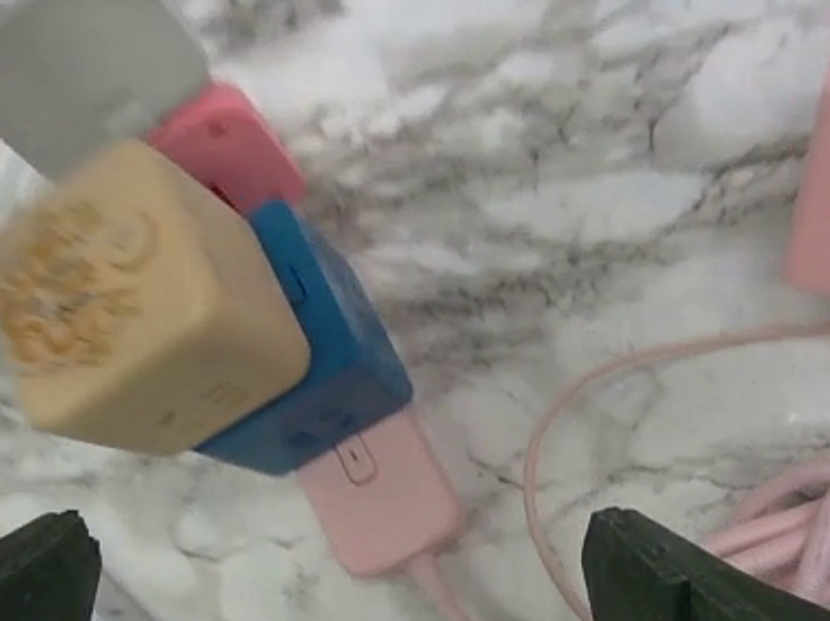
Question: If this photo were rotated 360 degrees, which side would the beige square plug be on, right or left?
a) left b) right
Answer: a)

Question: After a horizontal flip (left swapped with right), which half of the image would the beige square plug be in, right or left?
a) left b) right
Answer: b)

